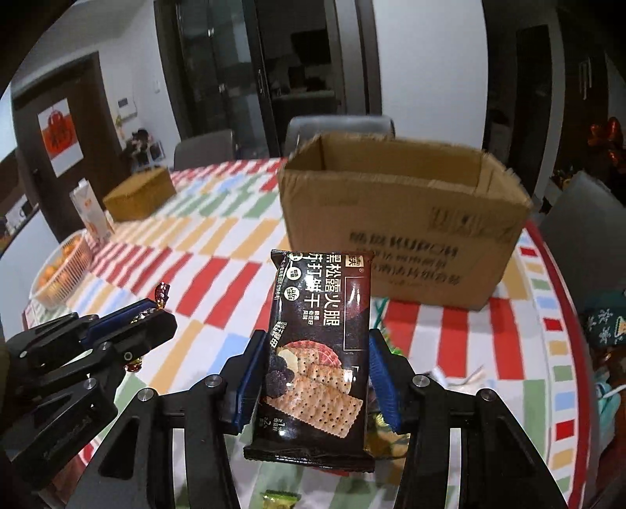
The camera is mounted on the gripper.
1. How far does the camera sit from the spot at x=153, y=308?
The camera is 126 millimetres from the spot at x=153, y=308.
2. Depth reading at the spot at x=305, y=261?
130 millimetres from the camera.
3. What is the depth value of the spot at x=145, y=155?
Approximately 1497 millimetres.
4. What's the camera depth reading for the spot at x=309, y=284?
I'd say 123 millimetres.
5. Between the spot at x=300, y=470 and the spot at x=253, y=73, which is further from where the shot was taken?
The spot at x=253, y=73 is deeper.
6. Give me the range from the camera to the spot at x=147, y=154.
The spot at x=147, y=154 sits about 1498 millimetres away.
